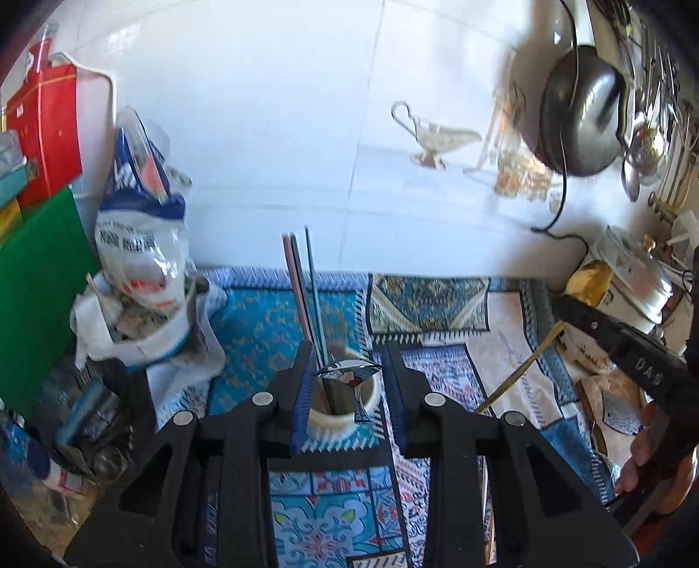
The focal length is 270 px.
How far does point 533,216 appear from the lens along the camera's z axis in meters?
0.388

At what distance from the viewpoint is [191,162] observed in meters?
0.276

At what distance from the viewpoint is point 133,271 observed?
0.230 meters

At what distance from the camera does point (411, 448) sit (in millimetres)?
66

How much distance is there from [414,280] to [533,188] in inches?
10.42

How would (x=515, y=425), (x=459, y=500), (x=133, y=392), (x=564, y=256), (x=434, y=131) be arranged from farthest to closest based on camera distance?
(x=564, y=256)
(x=434, y=131)
(x=133, y=392)
(x=515, y=425)
(x=459, y=500)

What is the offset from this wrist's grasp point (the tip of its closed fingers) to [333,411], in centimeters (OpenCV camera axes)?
(-1.9, 10.9, 14.2)

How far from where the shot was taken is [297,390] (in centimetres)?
8.3

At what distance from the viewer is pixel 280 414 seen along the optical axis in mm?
74

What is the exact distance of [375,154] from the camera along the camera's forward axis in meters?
0.307

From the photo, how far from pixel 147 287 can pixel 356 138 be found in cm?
30.4

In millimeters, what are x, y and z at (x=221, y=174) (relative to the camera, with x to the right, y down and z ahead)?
(-165, -137, 296)

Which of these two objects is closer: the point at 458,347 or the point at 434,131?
the point at 434,131

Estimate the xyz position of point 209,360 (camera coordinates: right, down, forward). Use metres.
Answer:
(-0.176, 0.099, 0.293)

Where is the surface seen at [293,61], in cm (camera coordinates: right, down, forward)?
(-6.2, -24.3, 21.7)

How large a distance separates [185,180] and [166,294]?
0.432ft

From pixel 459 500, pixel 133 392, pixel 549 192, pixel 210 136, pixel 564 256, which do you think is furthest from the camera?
pixel 564 256

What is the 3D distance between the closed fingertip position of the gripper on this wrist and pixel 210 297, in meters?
0.236

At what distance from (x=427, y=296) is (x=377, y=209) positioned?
185mm

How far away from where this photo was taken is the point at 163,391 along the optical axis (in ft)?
0.799

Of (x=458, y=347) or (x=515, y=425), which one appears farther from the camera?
(x=458, y=347)

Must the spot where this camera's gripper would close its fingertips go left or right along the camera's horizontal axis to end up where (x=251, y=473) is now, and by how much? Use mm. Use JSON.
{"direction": "left", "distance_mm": 23}

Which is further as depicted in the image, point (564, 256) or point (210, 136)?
point (564, 256)

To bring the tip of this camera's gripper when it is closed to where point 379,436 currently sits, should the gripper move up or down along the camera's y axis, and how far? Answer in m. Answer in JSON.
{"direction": "down", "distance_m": 0.159}

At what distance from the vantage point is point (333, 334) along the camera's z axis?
40.7 centimetres

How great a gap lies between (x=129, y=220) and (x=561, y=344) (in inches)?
30.35

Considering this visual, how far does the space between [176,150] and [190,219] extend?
105 mm
